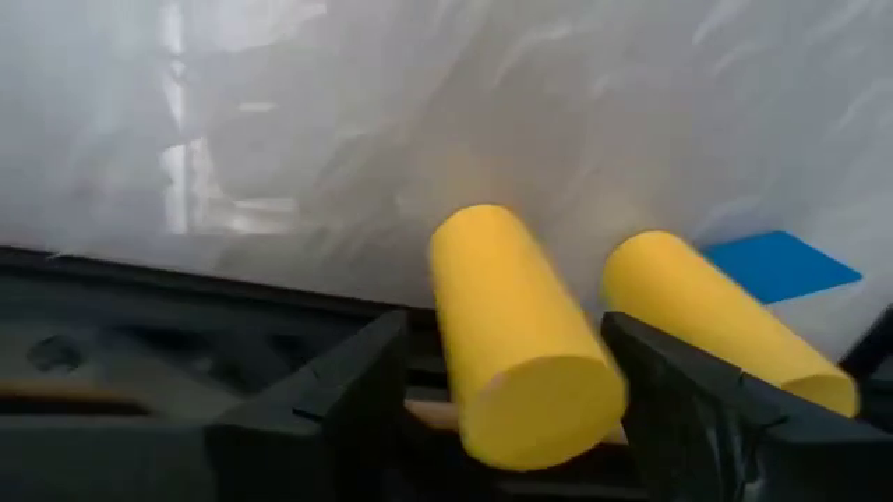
Tell me if the yellow cylinder would slide into a 3 inches opening without touching the sides. True or false?
Answer: true
